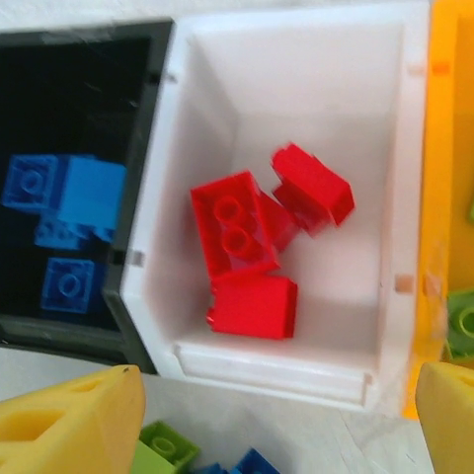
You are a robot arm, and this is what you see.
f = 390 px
Measured from the fingertips in the gripper frame, the black container @ 132,166 lies 2.7 inches left, 0.9 inches up and 4.3 inches forward.
To bring the tool in line with the white container @ 297,59, nudge it right.
The straight-line distance between the gripper tips and the orange container @ 435,148 is 4.3 inches.
Along the tool axis, the white container @ 297,59 sits beyond the tool tip by 6.0 inches.
